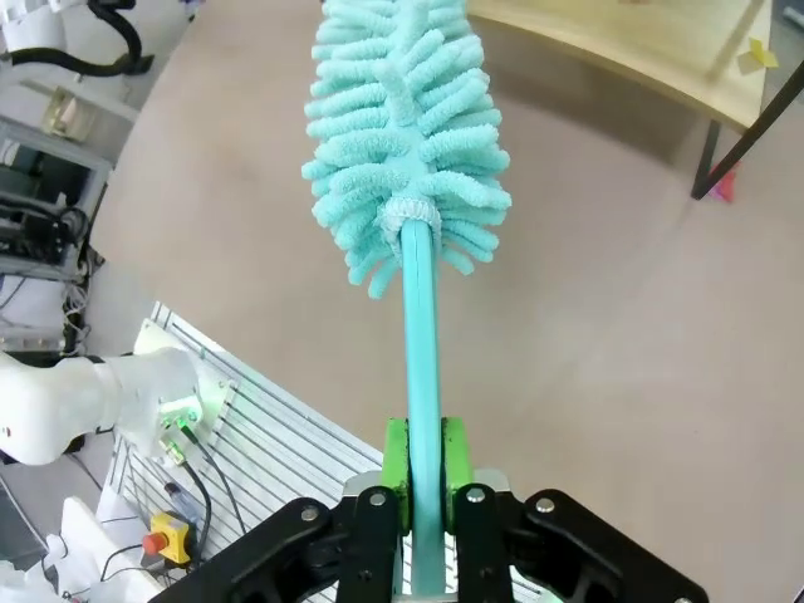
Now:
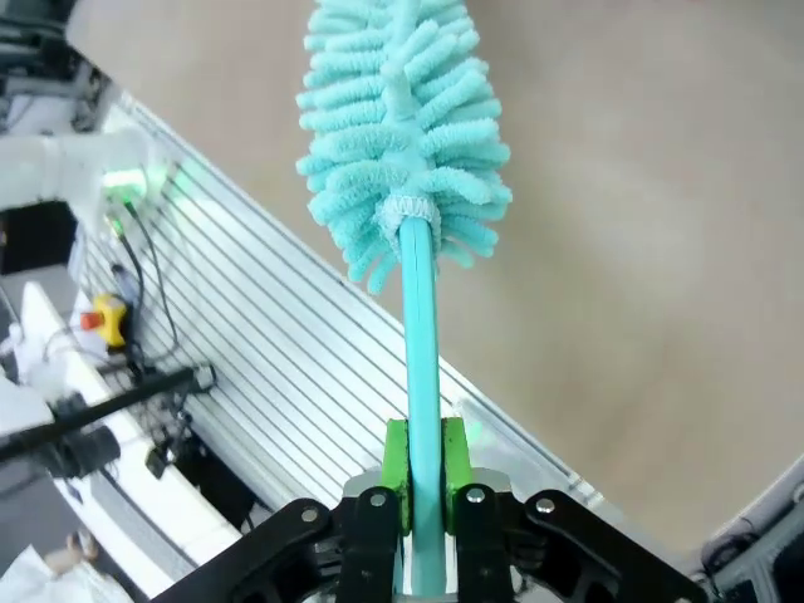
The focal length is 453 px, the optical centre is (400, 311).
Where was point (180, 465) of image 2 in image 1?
out of view
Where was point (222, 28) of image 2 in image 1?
[300, 268]
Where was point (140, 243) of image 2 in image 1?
[199, 466]
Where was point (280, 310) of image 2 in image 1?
hidden
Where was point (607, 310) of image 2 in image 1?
[693, 482]
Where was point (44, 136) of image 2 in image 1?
[94, 363]
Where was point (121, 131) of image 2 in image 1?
[164, 351]
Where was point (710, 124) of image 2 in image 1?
[750, 317]
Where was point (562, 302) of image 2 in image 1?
[659, 486]
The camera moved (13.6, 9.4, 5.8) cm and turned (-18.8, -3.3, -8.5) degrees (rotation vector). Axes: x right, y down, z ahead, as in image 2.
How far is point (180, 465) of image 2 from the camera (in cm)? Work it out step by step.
In image 1: out of view, so can't triangulate
Depth by eye ≈ 72.4 cm
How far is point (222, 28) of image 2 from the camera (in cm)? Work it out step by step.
In image 1: (300, 268)
Lens distortion: too large to triangulate
Depth by eye ≈ 42.1 cm
